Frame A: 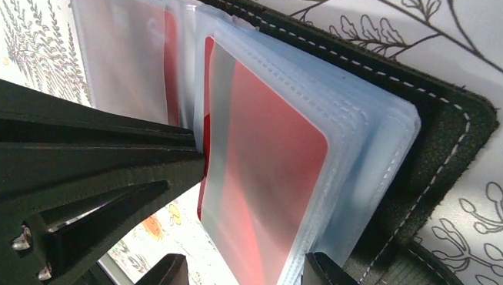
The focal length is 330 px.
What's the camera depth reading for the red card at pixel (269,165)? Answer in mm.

91 millimetres

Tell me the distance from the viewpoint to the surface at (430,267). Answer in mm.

85 millimetres

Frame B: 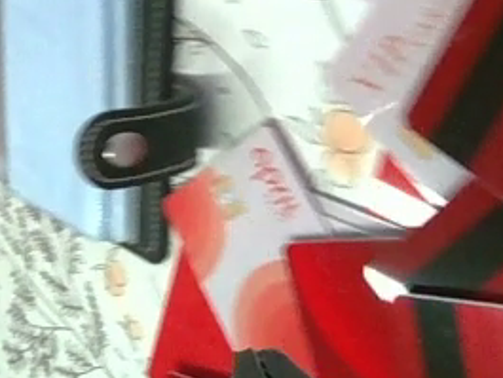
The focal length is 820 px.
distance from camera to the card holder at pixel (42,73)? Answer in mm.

267 millimetres

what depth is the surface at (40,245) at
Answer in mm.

319 millimetres

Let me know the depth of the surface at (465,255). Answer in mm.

187 millimetres

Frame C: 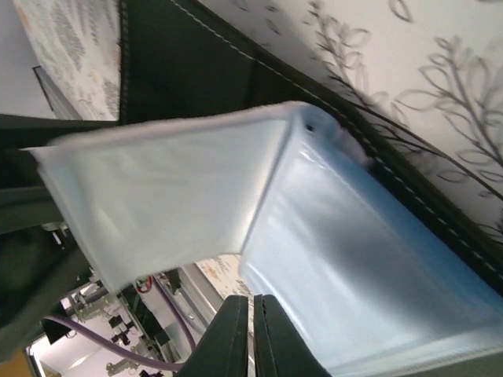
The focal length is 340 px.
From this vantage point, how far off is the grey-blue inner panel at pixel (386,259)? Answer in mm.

83 millimetres

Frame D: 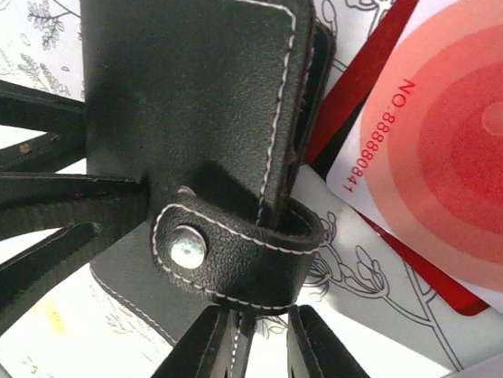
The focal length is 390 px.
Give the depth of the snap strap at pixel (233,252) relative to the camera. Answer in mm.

82 millimetres

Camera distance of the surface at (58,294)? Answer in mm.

212 millimetres

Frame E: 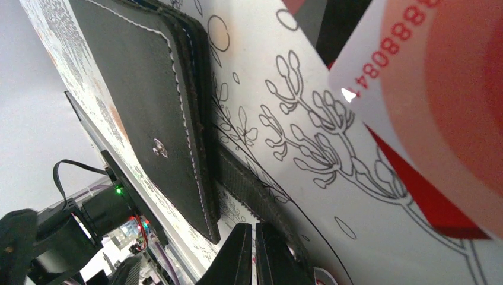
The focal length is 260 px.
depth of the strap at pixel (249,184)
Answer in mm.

86 millimetres

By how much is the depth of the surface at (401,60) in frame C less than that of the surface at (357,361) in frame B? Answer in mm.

146 millimetres

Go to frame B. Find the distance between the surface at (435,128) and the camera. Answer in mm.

186 millimetres

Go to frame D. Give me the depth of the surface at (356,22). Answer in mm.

77 millimetres

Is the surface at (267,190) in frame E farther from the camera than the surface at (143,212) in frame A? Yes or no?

No

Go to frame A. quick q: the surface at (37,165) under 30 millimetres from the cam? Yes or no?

No

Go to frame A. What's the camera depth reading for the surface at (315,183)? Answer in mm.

78 millimetres

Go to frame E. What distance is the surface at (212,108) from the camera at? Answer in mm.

86 millimetres

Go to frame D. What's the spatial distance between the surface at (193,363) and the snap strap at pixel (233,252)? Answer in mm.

24 millimetres

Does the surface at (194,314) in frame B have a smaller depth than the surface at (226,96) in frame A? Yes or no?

No

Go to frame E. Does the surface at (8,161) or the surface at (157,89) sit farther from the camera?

The surface at (8,161)

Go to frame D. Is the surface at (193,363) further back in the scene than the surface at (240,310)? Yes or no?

No

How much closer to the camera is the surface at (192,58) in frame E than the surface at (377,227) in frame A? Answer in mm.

22 millimetres

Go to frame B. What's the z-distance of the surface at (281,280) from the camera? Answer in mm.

230 millimetres

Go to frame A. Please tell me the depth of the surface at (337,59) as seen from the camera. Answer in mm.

79 millimetres

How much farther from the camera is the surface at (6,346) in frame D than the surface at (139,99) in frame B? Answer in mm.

62 millimetres

